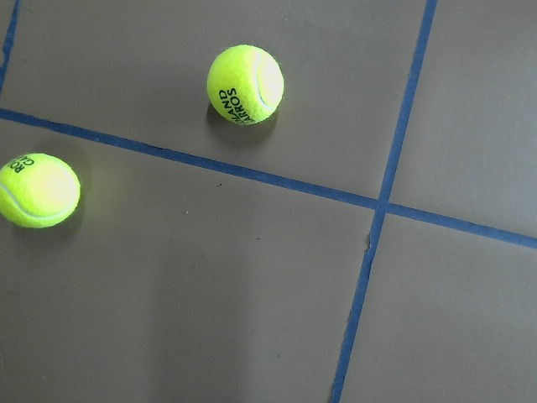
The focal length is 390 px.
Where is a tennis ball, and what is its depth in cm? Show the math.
Pixel: (245, 80)
Opposite edges: (217, 56), (272, 112)
Size in pixels = √((272 - 217)² + (112 - 56)²) = 78 px
Real size ≈ 6.6 cm
Depth = focal length × real size / size in pixels = 390 × 6.6 / 78 = 33.0 cm
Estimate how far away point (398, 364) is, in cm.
37.5
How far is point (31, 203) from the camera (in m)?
0.326
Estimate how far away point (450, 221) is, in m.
0.376
